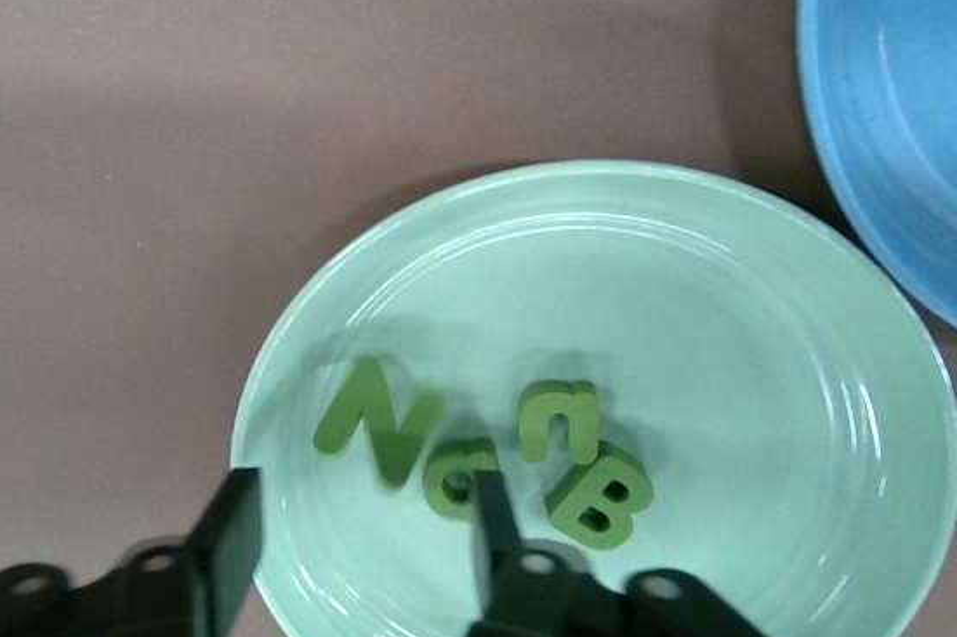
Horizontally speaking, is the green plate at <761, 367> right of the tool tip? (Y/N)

Y

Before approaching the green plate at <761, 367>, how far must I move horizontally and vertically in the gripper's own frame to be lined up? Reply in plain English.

The alignment correction needed for the green plate at <761, 367> in the tool frame is 11 cm right and 3 cm up.

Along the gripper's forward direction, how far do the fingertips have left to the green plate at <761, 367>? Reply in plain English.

For the fingertips to be even with the green plate at <761, 367>, the arm must advance 3 cm.

